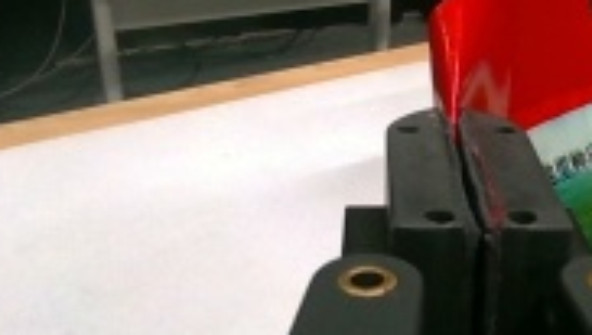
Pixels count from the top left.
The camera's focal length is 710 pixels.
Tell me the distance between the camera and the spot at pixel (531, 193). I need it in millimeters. approximately 84 mm
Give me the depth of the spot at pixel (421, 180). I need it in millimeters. approximately 91 mm
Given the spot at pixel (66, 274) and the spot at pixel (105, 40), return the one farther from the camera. the spot at pixel (105, 40)
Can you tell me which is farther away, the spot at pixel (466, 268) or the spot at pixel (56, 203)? the spot at pixel (56, 203)
